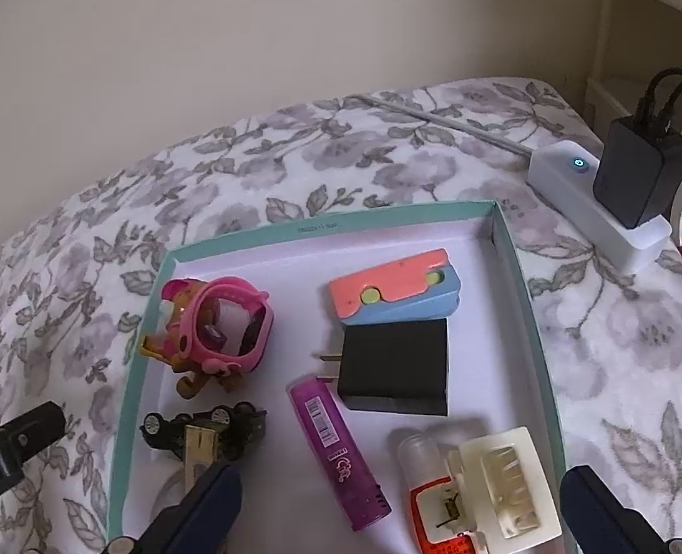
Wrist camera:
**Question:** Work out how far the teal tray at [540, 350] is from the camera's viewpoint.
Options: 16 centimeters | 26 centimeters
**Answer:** 16 centimeters

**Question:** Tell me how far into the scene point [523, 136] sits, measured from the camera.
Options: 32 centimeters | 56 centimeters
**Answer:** 32 centimeters

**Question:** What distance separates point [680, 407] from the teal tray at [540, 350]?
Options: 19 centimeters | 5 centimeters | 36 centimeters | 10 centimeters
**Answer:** 10 centimeters

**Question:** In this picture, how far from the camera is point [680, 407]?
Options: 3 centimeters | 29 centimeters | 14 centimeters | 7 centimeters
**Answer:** 14 centimeters

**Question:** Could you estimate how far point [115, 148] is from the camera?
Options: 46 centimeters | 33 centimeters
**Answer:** 46 centimeters

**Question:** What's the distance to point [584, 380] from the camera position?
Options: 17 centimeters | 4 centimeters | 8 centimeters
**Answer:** 17 centimeters

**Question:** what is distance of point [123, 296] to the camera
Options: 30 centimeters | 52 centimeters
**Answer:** 30 centimeters

